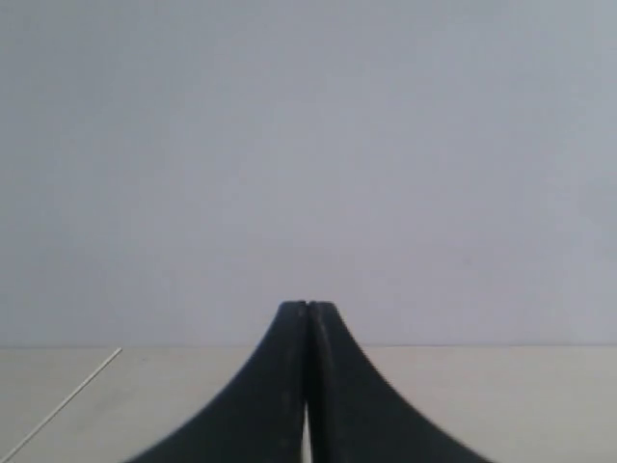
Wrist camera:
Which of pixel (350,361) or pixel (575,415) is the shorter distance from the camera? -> pixel (350,361)
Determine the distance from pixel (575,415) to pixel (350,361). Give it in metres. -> roughly 0.549 m
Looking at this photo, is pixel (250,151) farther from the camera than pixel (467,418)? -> yep
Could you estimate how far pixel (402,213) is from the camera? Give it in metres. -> roughly 0.663 m
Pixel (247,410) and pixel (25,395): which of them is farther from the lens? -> pixel (25,395)
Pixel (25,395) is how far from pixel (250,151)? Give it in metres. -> roughly 0.426 m
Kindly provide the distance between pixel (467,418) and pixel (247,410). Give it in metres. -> roughly 0.525 m
